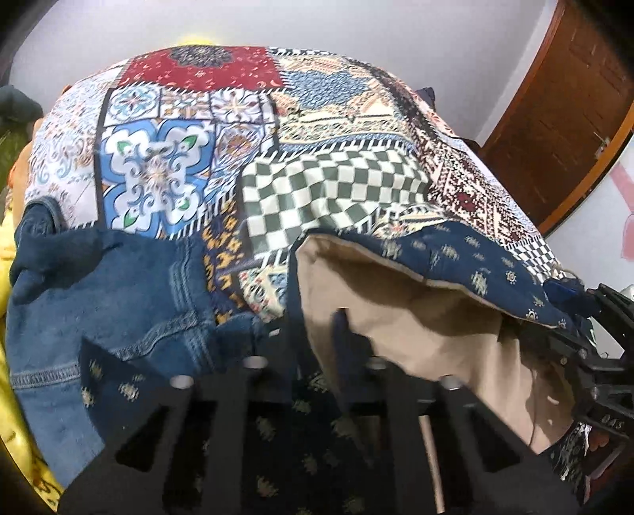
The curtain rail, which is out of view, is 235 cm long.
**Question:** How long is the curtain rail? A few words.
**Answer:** 235 cm

**Question:** nearer the camera? the point at (180,144) or the point at (208,329)
**Answer:** the point at (208,329)

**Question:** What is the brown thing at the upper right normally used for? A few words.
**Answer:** Closing off a room

**Question:** Give the 3D distance separating the point at (309,115) and the patchwork bedspread at (337,190).
**Answer:** approx. 12.0 cm

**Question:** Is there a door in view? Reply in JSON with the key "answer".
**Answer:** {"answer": "yes"}

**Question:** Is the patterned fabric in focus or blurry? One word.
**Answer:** Focused

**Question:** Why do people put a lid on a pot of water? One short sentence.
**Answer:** It traps heat so the water boils faster.

